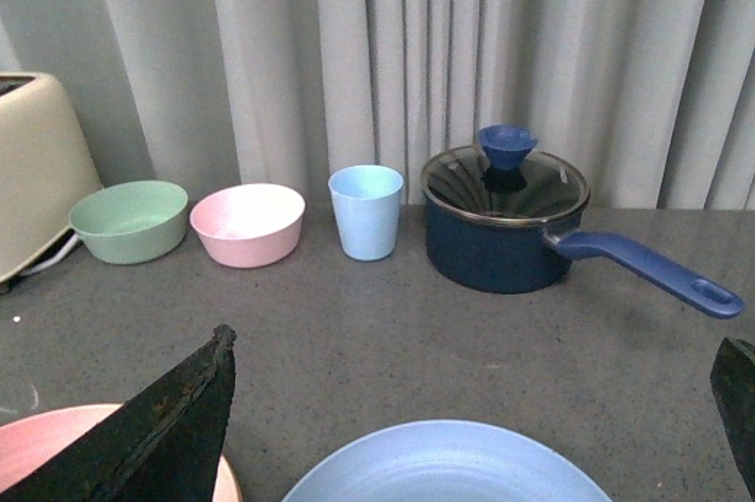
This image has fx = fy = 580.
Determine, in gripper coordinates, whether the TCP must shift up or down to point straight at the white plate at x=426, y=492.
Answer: down
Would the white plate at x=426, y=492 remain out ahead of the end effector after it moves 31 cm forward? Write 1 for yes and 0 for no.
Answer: 0
